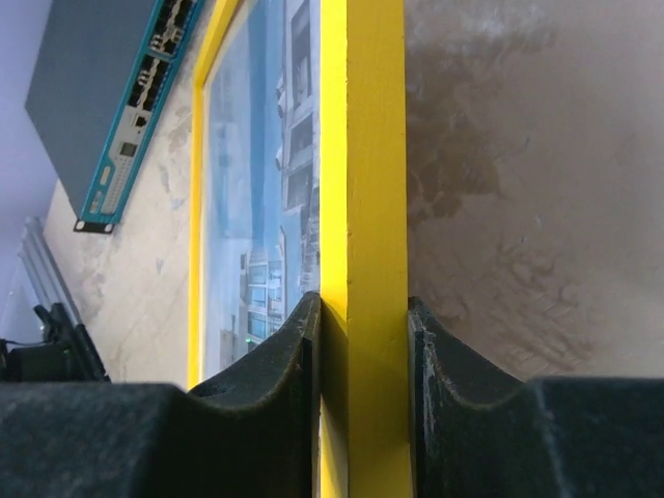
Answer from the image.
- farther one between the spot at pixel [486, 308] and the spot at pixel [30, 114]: The spot at pixel [30, 114]
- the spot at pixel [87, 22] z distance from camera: 551 millimeters
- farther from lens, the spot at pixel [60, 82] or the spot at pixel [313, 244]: The spot at pixel [60, 82]
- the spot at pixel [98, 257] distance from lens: 610 millimeters
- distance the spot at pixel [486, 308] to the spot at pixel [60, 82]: 608 millimeters
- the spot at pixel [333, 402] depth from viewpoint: 123 millimeters
